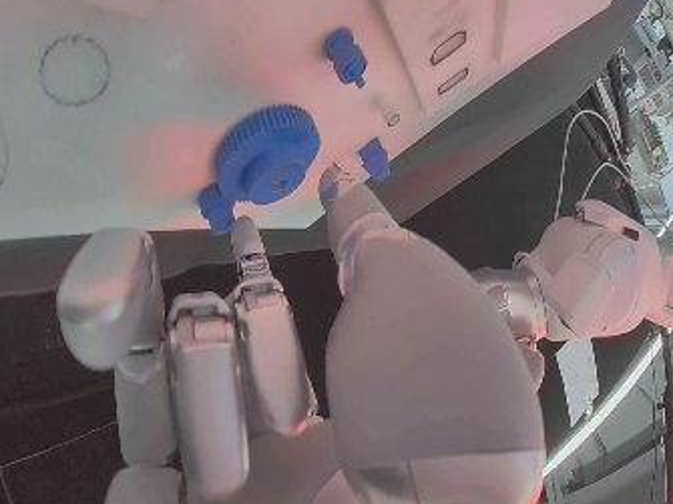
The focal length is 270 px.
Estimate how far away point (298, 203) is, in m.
0.251
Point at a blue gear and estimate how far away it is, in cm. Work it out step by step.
Position in the image: (266, 155)
Opposite edges: (217, 180), (316, 131)
Apparent size = sqrt((316 - 217)^2 + (180 - 131)^2) = 110 px
True size: about 5.6 cm
Distance = focal length * true size / apparent size = 270 * 5.6 / 110 = 13.7 cm
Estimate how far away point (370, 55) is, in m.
0.122
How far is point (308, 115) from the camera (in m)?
0.138
